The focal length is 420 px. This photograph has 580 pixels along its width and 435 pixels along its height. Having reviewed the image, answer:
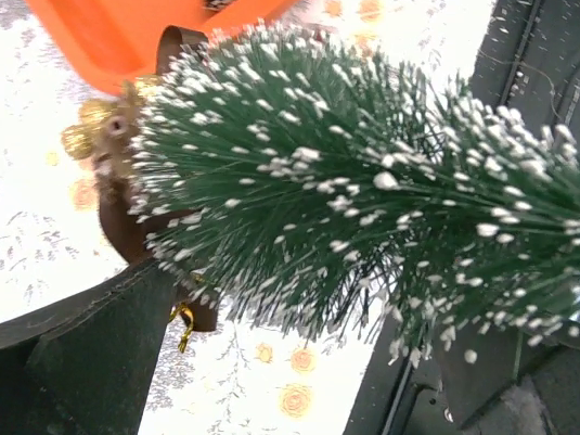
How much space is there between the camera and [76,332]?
0.281 feet

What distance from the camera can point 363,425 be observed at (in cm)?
42.1

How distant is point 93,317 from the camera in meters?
0.092

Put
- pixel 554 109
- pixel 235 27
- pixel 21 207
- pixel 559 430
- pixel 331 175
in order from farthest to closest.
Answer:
pixel 21 207 > pixel 554 109 > pixel 235 27 > pixel 331 175 > pixel 559 430

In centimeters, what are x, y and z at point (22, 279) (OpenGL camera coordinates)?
(-28.4, -6.5, -45.3)

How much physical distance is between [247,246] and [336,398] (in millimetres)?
361

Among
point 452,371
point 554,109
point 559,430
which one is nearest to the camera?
point 559,430

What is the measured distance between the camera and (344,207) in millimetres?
93

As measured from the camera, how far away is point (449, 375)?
0.120 m

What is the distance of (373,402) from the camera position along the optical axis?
420 millimetres

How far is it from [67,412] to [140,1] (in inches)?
18.07

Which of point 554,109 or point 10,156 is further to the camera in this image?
point 10,156

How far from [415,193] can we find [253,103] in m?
0.044

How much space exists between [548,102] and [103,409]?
45.3 centimetres

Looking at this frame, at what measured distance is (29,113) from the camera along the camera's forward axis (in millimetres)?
456

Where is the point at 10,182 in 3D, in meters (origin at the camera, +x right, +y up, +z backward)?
(-0.300, 0.037, -0.457)

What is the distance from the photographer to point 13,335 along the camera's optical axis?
7.7cm

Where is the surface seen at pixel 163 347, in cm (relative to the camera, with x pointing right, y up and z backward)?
(-13.0, -13.3, -43.7)

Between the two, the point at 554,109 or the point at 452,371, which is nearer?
the point at 452,371

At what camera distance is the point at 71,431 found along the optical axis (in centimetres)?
8.5

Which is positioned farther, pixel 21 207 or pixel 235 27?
pixel 21 207

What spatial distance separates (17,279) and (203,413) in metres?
0.242

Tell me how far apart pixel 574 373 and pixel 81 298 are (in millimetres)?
100
